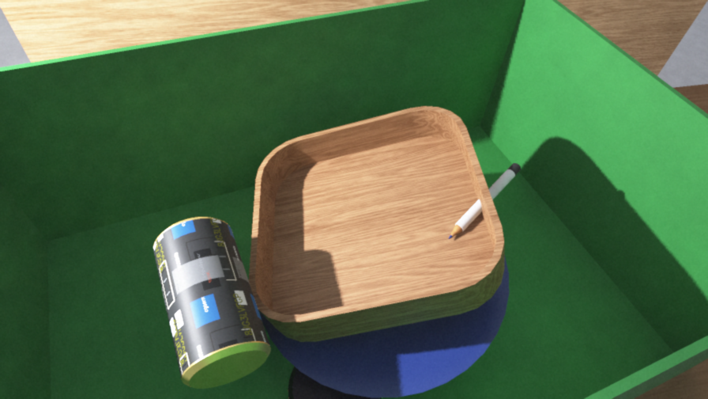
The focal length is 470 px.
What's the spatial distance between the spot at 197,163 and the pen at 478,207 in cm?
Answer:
32 centimetres
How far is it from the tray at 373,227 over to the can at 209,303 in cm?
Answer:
17 centimetres
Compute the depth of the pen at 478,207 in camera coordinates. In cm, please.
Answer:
42 centimetres
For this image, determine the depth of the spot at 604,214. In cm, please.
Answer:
53 centimetres
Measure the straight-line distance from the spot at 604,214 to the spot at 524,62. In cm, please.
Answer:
21 centimetres
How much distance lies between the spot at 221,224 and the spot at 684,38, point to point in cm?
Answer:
262 centimetres
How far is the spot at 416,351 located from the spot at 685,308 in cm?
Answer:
28 centimetres
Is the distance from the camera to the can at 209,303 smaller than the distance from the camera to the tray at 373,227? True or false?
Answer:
true
